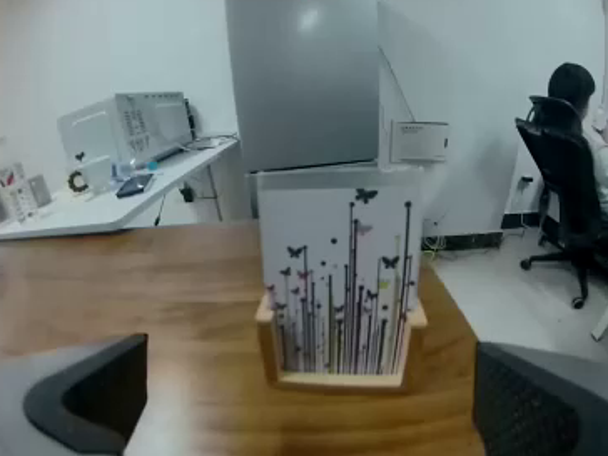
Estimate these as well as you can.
Hey, how wide's the card stand located at (339,304)? 0.094 m
How far is the grey fridge located at (301,70) from me, looking through this camera? 0.790 m
How far does the card stand located at (339,304) lie from the point of view of this shot? 0.152 m
